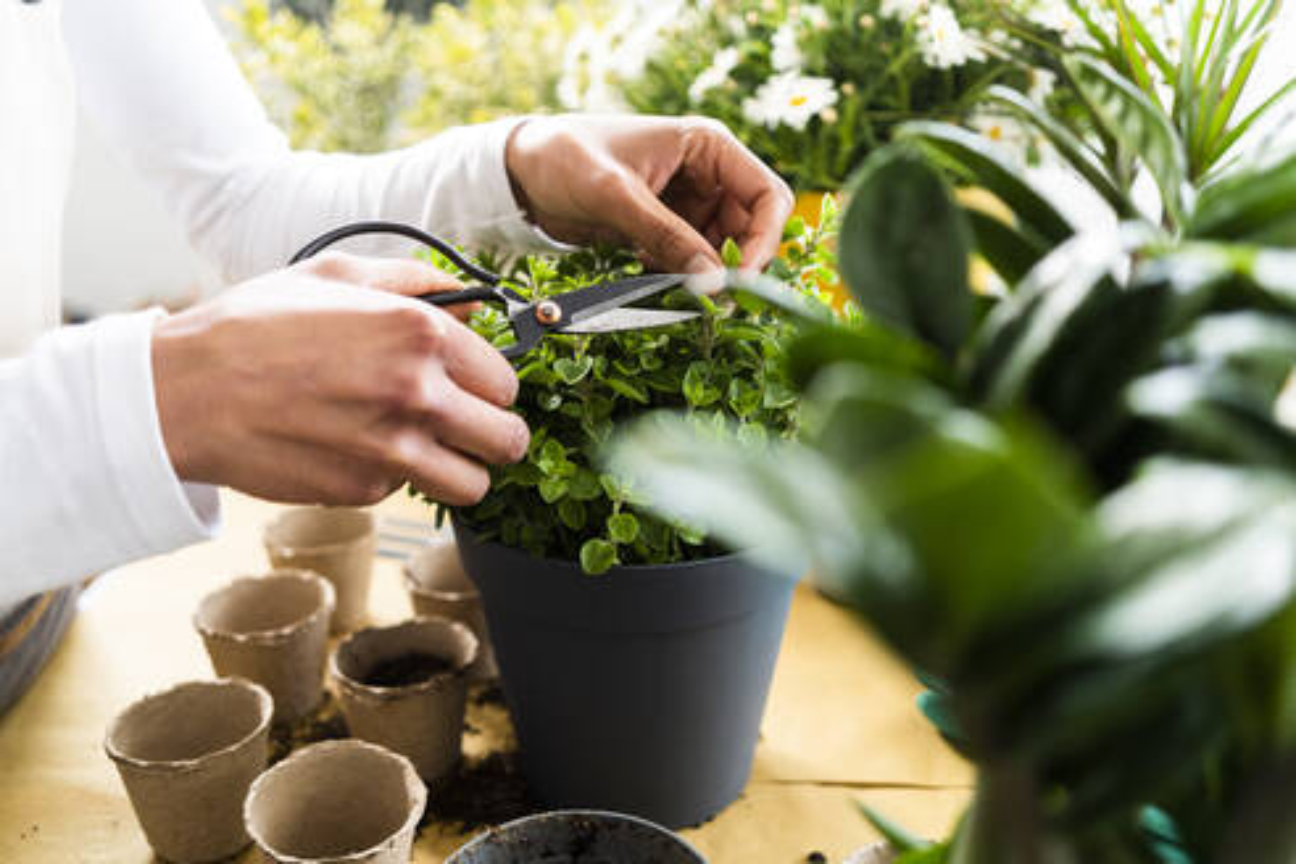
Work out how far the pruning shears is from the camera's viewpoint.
The depth of the pruning shears is 56.4 centimeters.
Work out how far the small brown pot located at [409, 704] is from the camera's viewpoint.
The depth of the small brown pot located at [409, 704] is 61.2 centimeters.
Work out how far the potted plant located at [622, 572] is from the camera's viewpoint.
The depth of the potted plant located at [622, 572] is 53.7 centimeters.
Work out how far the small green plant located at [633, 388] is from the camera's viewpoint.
The depth of the small green plant located at [633, 388] is 54.8 centimeters.
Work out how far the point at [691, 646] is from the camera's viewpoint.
The depth of the point at [691, 646] is 56.2 centimeters.
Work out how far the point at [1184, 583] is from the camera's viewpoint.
The depth of the point at [1184, 583] is 28.3 centimeters.
